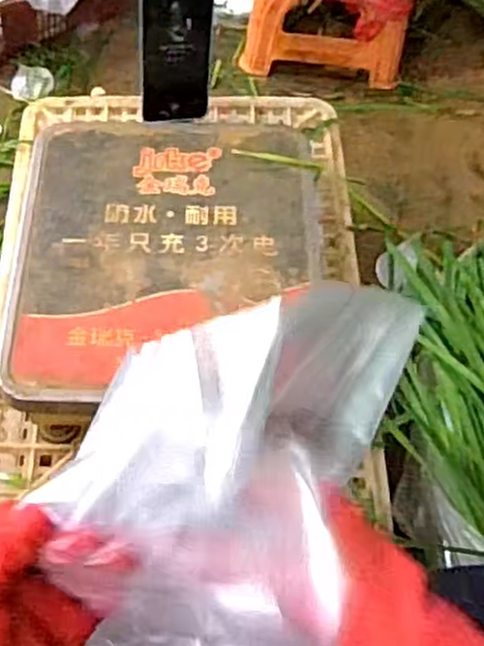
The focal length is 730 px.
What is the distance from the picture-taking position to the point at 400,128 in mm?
1132

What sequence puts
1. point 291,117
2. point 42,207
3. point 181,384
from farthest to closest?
point 291,117 > point 42,207 > point 181,384

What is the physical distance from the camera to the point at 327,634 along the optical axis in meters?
0.335

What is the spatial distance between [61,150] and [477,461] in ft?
1.655

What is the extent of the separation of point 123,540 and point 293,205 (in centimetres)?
47.2

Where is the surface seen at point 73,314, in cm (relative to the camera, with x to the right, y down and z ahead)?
(-15.7, -0.8, 65.5)

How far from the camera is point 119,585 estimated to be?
1.100 ft

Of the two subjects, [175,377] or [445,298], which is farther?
[445,298]

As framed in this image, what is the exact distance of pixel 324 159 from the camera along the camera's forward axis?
0.874 metres

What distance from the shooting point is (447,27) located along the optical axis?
1.216 meters

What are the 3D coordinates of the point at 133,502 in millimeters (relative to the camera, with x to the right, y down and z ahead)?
(-50, 81, 326)

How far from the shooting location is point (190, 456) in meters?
0.344

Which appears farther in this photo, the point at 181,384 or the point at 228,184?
the point at 228,184

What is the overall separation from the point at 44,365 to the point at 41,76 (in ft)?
2.232

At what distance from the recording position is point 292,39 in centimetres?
112.8

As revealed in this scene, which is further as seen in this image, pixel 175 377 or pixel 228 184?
pixel 228 184

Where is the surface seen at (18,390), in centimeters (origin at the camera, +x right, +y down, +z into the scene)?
(-19.3, 5.8, 60.6)

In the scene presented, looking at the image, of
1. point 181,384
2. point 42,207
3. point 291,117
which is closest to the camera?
point 181,384

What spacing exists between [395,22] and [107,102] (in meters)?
0.458

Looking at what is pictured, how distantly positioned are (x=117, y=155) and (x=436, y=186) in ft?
1.734

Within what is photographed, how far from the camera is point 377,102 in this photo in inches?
45.16

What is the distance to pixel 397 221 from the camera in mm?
1042

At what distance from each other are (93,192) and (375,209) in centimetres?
46.5
